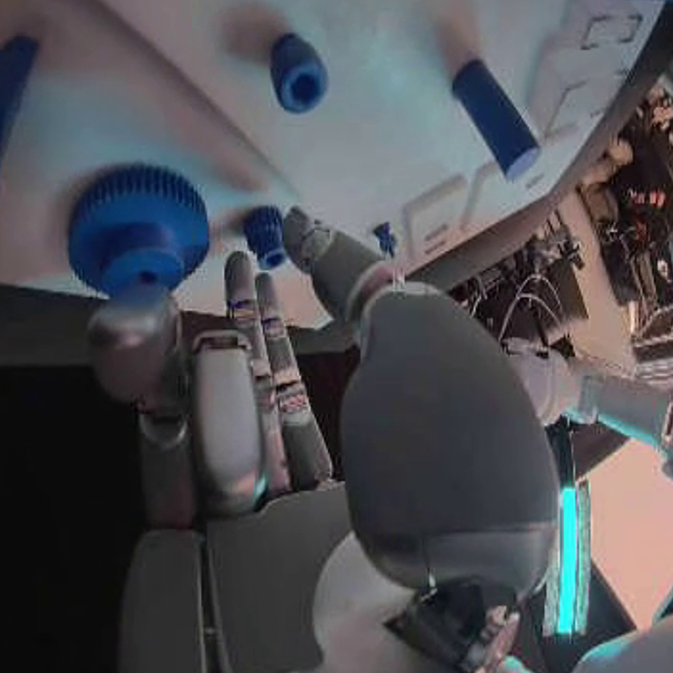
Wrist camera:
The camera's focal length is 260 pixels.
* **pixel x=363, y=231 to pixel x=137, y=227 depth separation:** 4.4 in
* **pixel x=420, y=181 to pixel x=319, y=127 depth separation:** 2.7 in
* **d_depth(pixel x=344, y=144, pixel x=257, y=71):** 1.7 in
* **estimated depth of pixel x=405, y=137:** 4.3 in
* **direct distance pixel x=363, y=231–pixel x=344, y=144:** 3.5 in
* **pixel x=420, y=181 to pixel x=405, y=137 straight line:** 2.1 in
